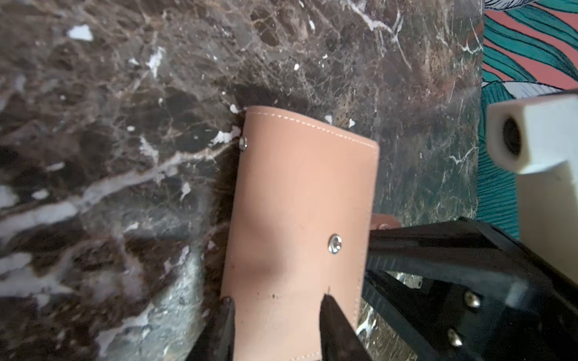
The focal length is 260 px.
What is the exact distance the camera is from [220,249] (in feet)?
0.392

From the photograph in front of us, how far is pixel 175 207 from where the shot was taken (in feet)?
0.338

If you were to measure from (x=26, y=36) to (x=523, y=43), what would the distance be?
74.0cm

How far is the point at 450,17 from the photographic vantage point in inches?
13.64

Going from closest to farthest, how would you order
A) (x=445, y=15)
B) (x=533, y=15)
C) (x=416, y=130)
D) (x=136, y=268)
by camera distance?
(x=136, y=268) → (x=416, y=130) → (x=445, y=15) → (x=533, y=15)

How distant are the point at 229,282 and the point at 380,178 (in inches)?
6.49

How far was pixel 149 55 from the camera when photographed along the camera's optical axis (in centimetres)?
9.0

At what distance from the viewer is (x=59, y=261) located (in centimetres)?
7.9

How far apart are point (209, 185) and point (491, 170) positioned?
66.6 centimetres

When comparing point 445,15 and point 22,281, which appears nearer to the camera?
point 22,281

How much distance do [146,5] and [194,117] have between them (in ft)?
0.133

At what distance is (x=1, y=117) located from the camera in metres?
0.066

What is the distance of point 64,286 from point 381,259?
0.448ft

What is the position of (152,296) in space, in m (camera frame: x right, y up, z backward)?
(-0.053, -0.041, -0.101)

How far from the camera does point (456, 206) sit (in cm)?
43.4

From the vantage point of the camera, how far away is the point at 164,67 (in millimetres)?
94

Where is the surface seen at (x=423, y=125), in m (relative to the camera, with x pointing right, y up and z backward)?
(0.152, 0.059, -0.302)

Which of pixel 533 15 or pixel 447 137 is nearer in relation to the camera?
pixel 447 137

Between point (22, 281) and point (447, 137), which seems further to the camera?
point (447, 137)

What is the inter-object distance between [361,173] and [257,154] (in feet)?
0.195

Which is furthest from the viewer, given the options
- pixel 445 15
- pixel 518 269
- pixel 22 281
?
pixel 445 15

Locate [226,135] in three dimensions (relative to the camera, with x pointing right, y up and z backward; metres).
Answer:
(-0.029, 0.019, -0.116)

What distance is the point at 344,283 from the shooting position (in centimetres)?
13.5
